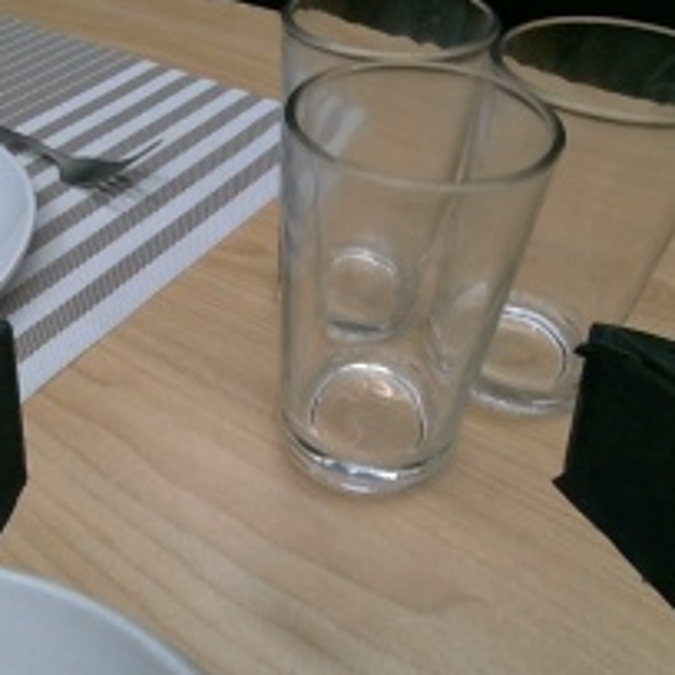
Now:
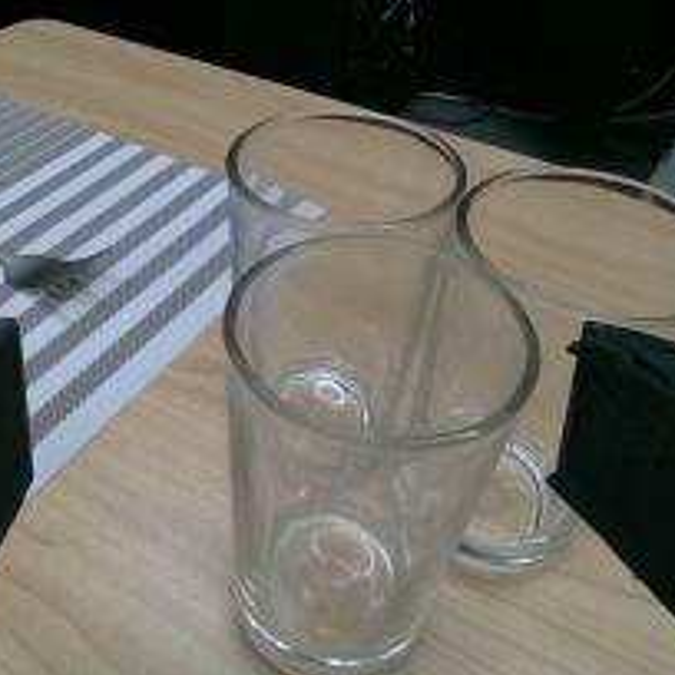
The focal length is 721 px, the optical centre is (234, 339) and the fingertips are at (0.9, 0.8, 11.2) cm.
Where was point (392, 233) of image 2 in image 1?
[435, 65]
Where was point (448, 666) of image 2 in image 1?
[475, 485]
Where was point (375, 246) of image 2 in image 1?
[419, 72]
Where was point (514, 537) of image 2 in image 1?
[537, 383]
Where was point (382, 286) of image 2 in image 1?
[425, 122]
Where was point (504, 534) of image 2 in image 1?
[528, 379]
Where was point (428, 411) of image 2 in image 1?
[451, 280]
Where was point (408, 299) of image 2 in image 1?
[449, 131]
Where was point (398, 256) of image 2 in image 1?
[442, 87]
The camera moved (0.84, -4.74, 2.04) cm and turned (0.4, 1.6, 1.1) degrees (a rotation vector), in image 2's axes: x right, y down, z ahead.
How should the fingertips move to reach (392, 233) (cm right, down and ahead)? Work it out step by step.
Match in image 1: (435, 65)
Lens distortion: small
Without the rotation = (435, 65) rotated by (-0.4, -1.6, -1.1) degrees = (408, 69)
Shift in y = 69 − 233 = -164 px
Pixels from centre = 69 − 339 = -270 px
Depth = (focal length × move down − pixels from centre × move ahead) ÷ shift = (721 × (-4.74) − (-270) × 2.04) ÷ (-164) = (-3417.54 − (-550.8)) ÷ (-164) = -2866.74 ÷ (-164) = 17.5 cm
Right of the camera = (x − centre x) × depth ÷ focal length = (392 − 234) × 17.5 ÷ 721 = 3.8 cm
Down from the camera = (y − centre y) × depth ÷ focal length = (233 − 339) × 17.5 ÷ 721 = -2.6 cm
From the fingertips = (right, down, depth) − fingertips = (3.8, -2.6, 17.5) − (0.9, 0.8, 11.2) = (2.9, -3.4, 6.3) cm
Between the fingers? no
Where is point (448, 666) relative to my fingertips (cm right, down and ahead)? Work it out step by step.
Match in image 1: (475, 485)
Lens distortion: small
Without the rotation = (475, 485) rotated by (-0.4, -1.6, -1.1) degrees = (456, 484)
Shift in y = 484 − 666 = -182 px
Pixels from centre = 484 − 339 = 145 px
Depth = (focal length × move down − pixels from centre × move ahead) ÷ shift = (721 × (-4.74) − 145 × 2.04) ÷ (-182) = (-3417.54 − 295.8) ÷ (-182) = -3713.34 ÷ (-182) = 20.4 cm
Right of the camera = (x − centre x) × depth ÷ focal length = (448 − 234) × 20.4 ÷ 721 = 6.1 cm
Down from the camera = (y − centre y) × depth ÷ focal length = (666 − 339) × 20.4 ÷ 721 = 9.3 cm
From the fingertips = (right, down, depth) − fingertips = (6.1, 9.3, 20.4) − (0.9, 0.8, 11.2) = (5.2, 8.5, 9.2) cm
Between the fingers? no
